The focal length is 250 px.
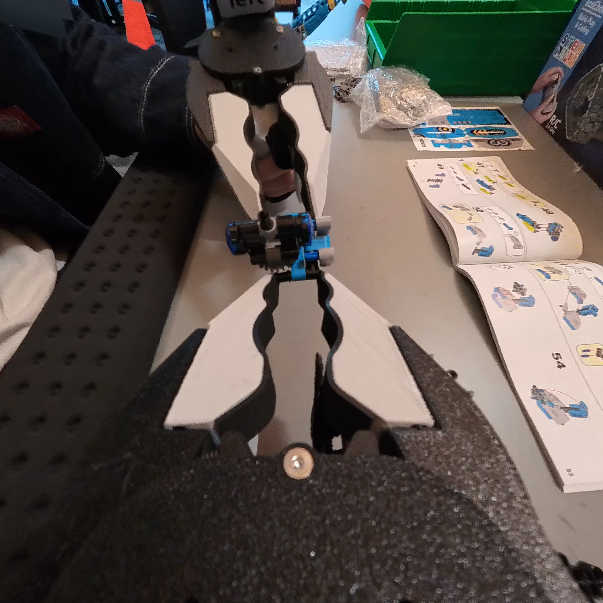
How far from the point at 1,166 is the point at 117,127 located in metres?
0.115

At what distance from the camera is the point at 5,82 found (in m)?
0.211

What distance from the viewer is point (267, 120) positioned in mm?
191

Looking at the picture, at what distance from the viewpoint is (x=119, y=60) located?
273 mm

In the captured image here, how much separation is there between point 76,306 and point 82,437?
0.348ft

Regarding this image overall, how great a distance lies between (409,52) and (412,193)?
265 mm

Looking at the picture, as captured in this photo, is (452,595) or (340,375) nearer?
(452,595)

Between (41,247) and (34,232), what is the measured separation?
3.1cm

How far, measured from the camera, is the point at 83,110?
0.288 meters

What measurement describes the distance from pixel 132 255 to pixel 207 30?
0.600 feet

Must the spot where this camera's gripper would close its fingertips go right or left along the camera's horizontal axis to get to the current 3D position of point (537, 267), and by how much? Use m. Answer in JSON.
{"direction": "right", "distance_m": 0.227}

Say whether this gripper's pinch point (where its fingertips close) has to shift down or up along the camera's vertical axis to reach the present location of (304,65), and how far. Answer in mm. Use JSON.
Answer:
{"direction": "up", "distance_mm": 149}

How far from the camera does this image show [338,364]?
0.258 feet

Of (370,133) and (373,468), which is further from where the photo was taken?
(370,133)

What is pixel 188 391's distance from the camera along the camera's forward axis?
7.1 centimetres

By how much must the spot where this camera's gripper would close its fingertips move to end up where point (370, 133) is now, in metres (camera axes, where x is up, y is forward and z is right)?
(0.242, 0.235, 0.107)

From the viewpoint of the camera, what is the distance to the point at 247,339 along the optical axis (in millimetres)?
88

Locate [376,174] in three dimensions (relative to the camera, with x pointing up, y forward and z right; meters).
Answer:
(0.168, 0.335, 0.099)

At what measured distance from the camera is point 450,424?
0.204ft

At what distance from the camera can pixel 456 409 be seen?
6.6 centimetres

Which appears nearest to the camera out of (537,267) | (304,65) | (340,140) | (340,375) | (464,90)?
(340,375)

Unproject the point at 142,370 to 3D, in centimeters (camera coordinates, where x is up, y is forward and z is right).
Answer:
(-5.3, 19.5, -12.3)

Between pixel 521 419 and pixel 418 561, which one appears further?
pixel 521 419

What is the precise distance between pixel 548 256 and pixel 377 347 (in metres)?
0.287

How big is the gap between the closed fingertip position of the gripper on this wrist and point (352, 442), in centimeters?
10.6

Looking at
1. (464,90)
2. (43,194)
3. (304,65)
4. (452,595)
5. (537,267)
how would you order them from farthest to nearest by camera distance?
(464,90) → (43,194) → (537,267) → (304,65) → (452,595)

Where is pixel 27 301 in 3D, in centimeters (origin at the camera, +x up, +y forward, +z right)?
(0.0, 26.2, -28.3)
